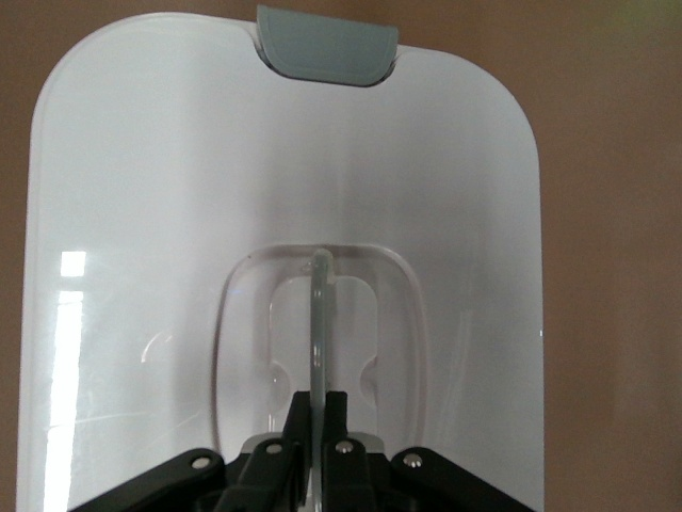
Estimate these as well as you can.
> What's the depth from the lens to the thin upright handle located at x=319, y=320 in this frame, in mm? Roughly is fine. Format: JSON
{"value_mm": 191}
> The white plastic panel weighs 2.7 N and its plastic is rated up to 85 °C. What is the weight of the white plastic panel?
2.7 N
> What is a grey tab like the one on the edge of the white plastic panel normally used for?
Fastening it shut
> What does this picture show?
A black gripper holds a thin, translucent upright piece in front of a shiny white plastic panel with rounded corners and a grey tab, against a brown surface.
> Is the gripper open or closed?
Closed on a thin piece
